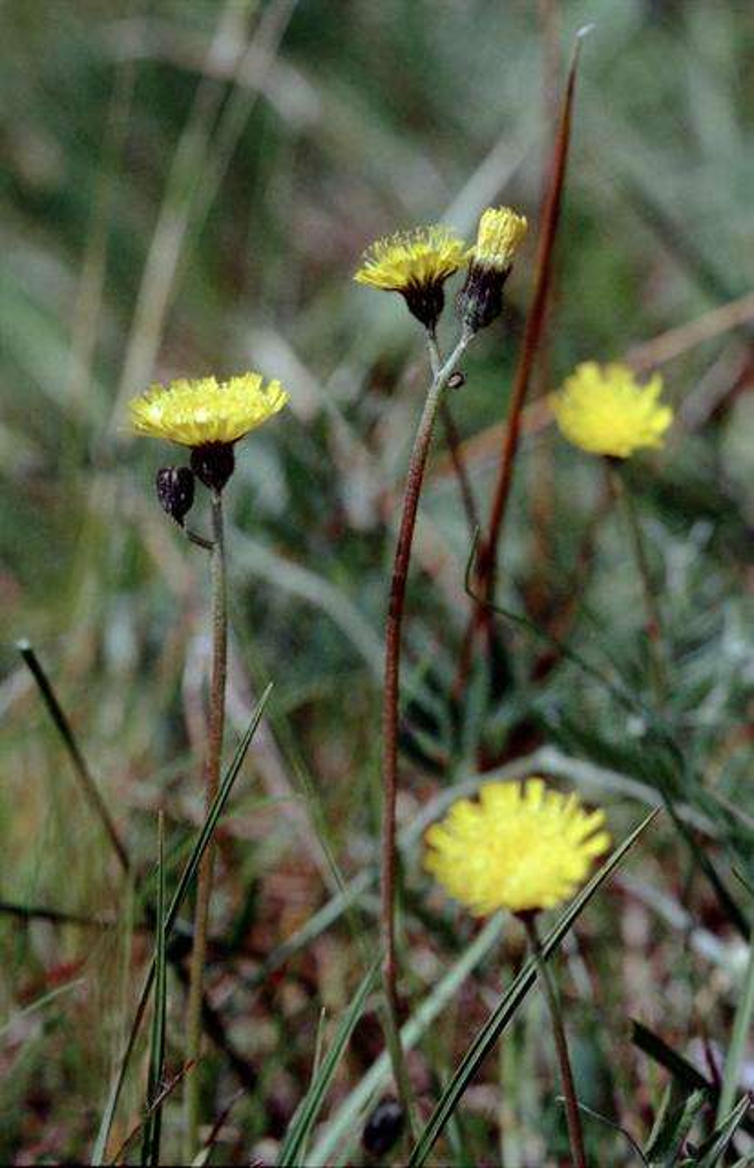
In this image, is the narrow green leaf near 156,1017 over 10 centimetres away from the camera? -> Yes.
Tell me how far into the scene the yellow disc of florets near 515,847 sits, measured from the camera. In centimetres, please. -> 26.8 centimetres.
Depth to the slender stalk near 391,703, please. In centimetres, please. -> 26.5 centimetres.
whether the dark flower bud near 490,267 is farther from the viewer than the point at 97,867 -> No.
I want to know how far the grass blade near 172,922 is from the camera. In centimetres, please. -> 25.9 centimetres.
